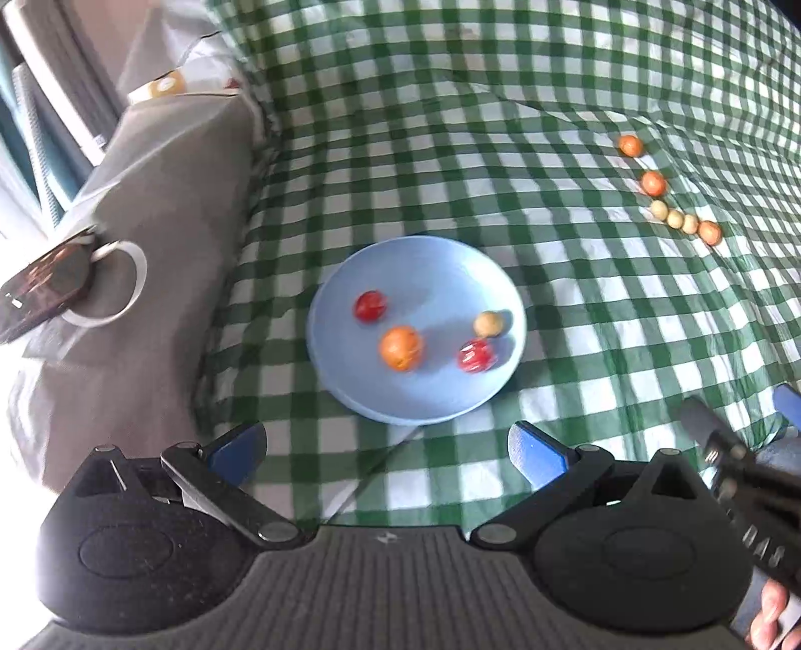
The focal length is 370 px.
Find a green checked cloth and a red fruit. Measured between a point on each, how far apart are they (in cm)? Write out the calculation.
Green checked cloth: pixel (474, 123), depth: about 50.5 cm
Red fruit: pixel (476, 355), depth: about 31.0 cm
Gap across the image: about 35.2 cm
Depth gap = 50.5 - 31.0 = 19.5 cm
Total distance = sqrt(gap across the image^2 + depth gap^2) = sqrt(35.2^2 + 19.5^2) = 40.2 cm
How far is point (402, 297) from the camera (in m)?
0.370
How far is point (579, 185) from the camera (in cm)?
43.0
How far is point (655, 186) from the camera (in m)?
0.400
